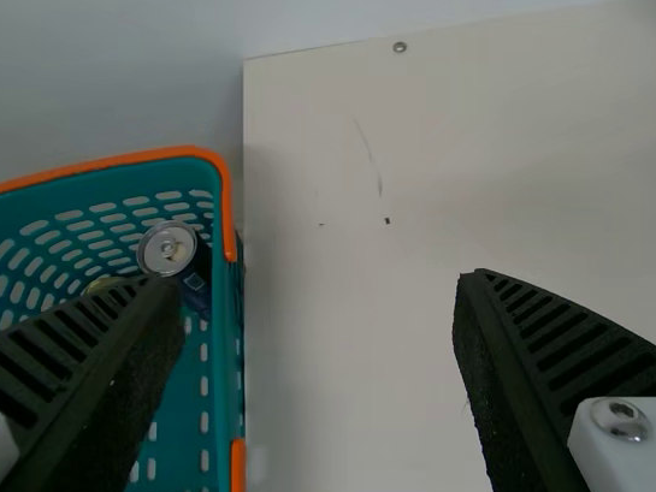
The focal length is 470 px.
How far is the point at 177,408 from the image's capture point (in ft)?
1.66

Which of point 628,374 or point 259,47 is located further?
point 259,47

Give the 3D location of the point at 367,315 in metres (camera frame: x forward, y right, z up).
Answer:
(0.375, 0.032, -0.056)

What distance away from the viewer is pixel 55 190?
0.44 meters

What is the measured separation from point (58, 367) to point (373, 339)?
0.30 m

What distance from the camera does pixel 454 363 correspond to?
0.35 meters

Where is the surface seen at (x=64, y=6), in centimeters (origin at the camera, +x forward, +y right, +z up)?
(44.5, -24.6, 22.4)

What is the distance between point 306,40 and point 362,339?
1.059ft

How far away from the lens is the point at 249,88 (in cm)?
49.4

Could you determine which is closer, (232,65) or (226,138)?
(232,65)

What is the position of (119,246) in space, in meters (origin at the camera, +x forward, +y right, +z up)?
(0.518, -0.225, 0.000)

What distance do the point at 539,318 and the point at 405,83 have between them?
1.363ft

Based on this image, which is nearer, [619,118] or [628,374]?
[628,374]

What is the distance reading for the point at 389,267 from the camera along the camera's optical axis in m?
0.39

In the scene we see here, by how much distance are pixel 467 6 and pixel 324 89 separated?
0.560 ft

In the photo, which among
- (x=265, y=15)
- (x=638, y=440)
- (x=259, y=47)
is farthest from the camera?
(x=259, y=47)

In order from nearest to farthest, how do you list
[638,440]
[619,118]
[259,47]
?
[638,440] < [619,118] < [259,47]

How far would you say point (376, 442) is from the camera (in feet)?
1.10

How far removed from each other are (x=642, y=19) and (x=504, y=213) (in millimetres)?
274

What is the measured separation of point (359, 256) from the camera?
39.7 centimetres

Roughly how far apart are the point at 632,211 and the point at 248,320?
0.33m

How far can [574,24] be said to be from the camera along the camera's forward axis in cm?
47.0

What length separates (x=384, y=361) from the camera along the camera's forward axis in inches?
14.09
